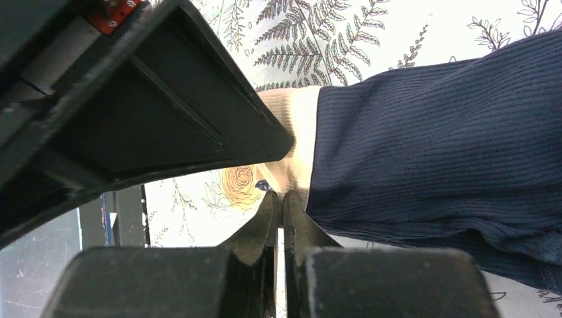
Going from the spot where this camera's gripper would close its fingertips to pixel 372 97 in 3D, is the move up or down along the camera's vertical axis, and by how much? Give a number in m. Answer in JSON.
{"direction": "up", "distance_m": 0.048}

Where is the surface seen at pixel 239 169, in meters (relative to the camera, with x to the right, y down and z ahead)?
(-0.029, 0.005, 0.189)

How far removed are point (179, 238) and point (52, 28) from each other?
17.3 centimetres

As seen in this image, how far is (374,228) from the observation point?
136 millimetres

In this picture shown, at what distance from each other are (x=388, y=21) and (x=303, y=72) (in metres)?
0.049

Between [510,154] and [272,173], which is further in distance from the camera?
[272,173]

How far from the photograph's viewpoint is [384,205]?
0.422 ft

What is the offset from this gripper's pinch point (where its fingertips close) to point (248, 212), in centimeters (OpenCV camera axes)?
(-2.2, 1.5, 3.7)

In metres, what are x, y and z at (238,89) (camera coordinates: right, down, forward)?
(-0.018, -0.028, 0.112)

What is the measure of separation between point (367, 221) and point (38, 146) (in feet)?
0.418

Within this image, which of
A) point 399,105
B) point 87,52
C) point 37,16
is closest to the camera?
point 37,16

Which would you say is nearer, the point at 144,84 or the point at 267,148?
the point at 144,84

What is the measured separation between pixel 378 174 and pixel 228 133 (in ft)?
0.219

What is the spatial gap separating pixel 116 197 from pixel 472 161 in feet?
0.949

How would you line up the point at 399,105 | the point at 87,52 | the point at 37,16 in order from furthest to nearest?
the point at 399,105 → the point at 87,52 → the point at 37,16

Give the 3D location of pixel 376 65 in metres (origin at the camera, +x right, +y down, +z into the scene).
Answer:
(0.045, -0.047, 0.139)

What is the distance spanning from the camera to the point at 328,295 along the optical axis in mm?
31

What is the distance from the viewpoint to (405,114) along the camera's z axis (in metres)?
0.121

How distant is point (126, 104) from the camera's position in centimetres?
9.3

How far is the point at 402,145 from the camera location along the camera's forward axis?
0.396 feet

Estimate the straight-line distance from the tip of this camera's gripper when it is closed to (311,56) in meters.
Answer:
0.079

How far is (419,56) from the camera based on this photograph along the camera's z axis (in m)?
0.128

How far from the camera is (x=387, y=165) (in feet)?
0.406

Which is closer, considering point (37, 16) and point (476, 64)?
point (37, 16)

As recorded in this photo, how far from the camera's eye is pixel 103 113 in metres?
0.091

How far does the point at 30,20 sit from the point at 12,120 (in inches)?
1.06

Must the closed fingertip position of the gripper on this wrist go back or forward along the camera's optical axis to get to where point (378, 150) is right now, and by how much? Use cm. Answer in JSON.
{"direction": "back", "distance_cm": 2.3}
